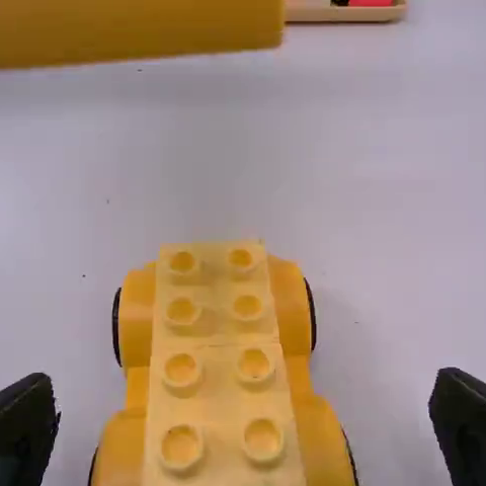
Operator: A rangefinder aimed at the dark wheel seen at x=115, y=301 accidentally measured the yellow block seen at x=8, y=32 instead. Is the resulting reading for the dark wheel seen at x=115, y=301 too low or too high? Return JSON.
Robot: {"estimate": "too low"}
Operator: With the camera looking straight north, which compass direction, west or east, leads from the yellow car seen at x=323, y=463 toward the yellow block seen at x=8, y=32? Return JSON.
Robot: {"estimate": "west"}
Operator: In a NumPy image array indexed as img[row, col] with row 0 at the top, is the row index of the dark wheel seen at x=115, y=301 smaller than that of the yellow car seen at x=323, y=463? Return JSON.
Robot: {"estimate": "yes"}
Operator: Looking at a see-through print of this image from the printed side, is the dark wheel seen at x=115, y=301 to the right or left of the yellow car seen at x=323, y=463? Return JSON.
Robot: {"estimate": "left"}
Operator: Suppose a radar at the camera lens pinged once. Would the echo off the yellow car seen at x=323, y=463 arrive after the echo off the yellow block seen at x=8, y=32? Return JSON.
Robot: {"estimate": "yes"}
